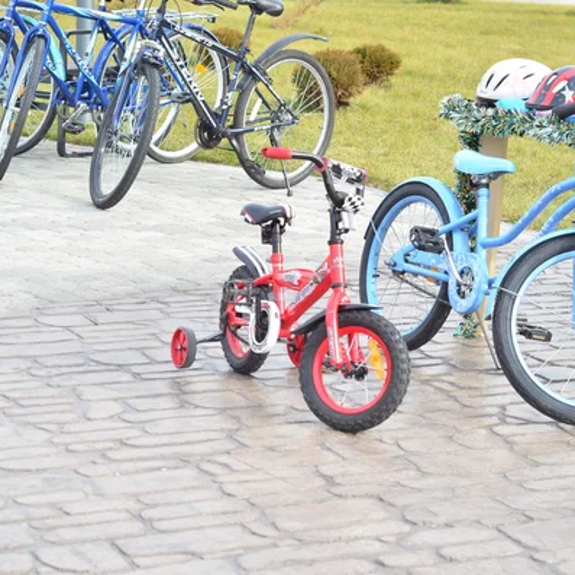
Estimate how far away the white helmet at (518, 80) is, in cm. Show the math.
Opposite edges: (481, 78), (548, 74)
Physical size ≈ 28.9 cm
Size in the image = sqrt((548 - 481)^2 + (78 - 74)^2) = 67 px
Focal length ≈ 2450 px
Distance from the camera = focal length * physical size / size in the image = 2450 * 28.9 / 67 = 1056.8 cm
